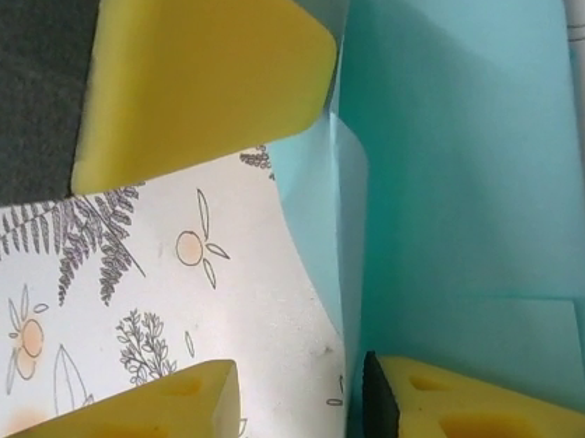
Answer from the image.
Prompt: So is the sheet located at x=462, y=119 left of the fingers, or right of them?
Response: Easy: right.

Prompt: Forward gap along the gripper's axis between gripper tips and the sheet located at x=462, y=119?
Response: Looks like 1.8 cm.

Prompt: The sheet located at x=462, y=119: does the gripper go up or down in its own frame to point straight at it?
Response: The gripper should go up.

